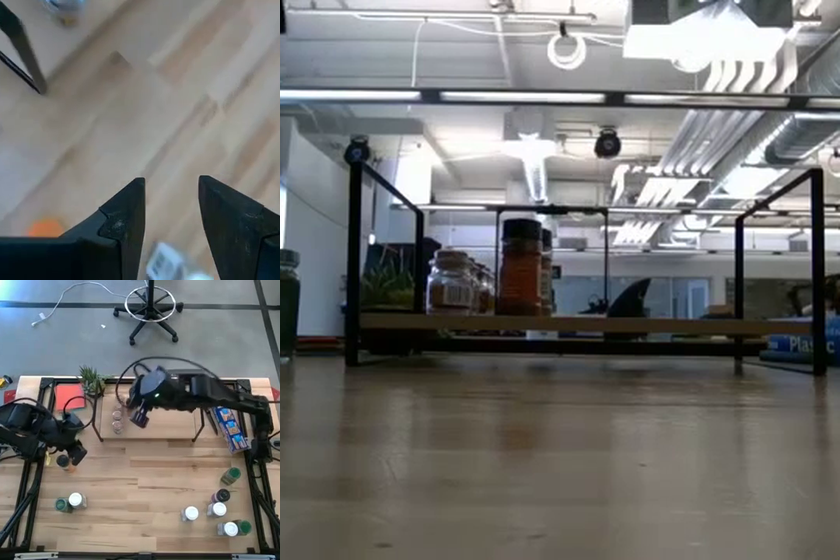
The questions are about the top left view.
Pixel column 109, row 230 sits 61 millimetres from the camera.
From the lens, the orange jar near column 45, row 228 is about 302 millimetres away.
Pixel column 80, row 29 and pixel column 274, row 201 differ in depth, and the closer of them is pixel column 80, row 29.
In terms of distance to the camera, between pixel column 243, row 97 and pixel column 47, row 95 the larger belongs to pixel column 243, row 97.
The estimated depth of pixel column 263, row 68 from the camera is 400 millimetres.
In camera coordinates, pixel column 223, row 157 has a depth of 373 millimetres.
